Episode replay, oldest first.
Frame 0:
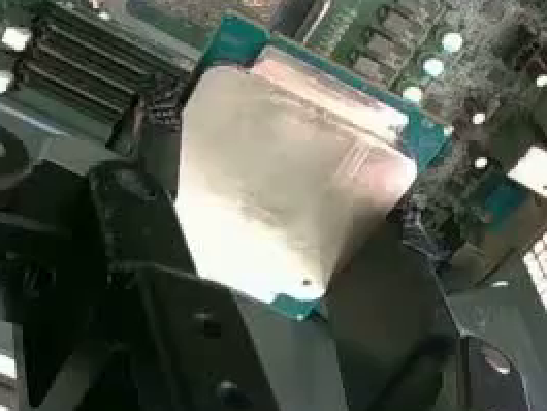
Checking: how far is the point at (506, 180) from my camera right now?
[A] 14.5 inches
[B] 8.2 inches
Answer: [A]
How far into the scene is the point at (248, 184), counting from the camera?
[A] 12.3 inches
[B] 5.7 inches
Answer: [B]
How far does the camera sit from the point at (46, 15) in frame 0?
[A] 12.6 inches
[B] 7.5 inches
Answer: [A]
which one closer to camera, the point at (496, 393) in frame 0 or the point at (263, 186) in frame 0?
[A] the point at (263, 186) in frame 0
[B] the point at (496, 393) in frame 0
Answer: [B]
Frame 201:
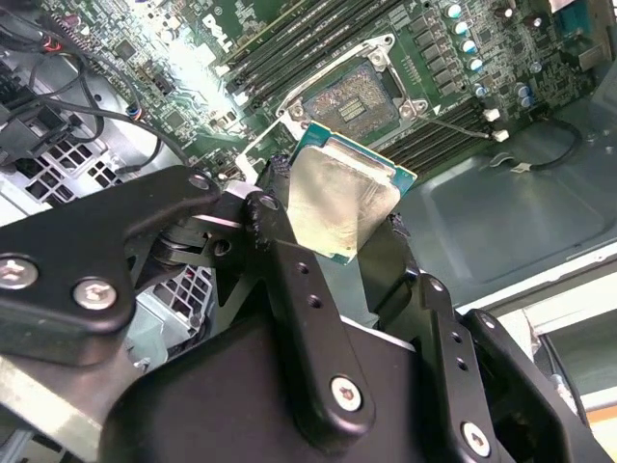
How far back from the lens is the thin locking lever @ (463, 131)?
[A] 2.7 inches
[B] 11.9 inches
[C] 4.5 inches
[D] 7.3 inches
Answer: [B]
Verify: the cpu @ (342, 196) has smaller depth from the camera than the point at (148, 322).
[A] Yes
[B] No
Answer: [A]
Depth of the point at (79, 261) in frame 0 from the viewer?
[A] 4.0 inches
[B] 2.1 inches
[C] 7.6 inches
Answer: [A]
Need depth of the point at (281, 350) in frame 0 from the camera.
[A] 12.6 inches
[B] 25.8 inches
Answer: [A]
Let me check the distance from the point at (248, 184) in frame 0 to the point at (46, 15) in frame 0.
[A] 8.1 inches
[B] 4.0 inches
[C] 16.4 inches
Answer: [A]
